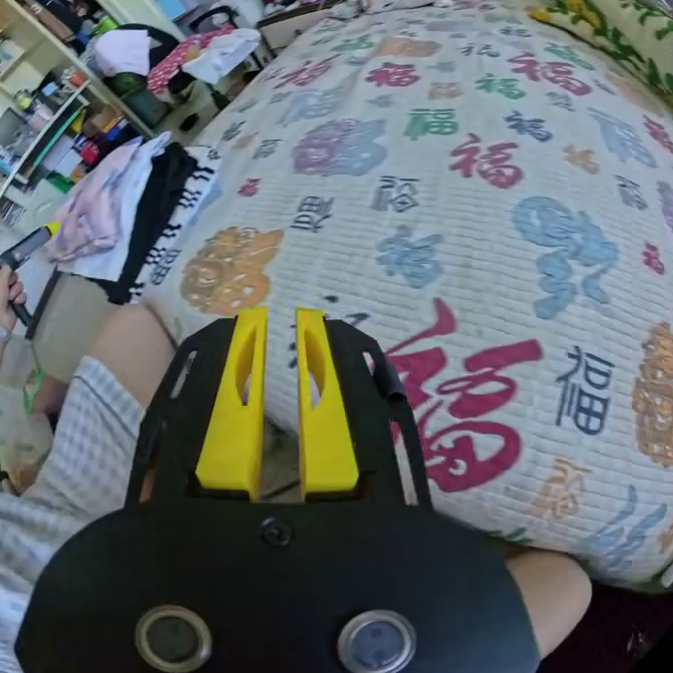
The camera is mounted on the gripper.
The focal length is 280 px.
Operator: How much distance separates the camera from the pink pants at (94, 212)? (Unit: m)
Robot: 0.343
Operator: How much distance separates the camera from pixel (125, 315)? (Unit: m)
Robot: 0.368
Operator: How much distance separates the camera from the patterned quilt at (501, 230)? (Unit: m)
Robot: 0.274
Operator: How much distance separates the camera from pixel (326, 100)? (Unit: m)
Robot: 0.455
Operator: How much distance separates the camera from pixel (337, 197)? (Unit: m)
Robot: 0.358
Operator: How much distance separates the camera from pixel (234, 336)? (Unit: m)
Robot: 0.096
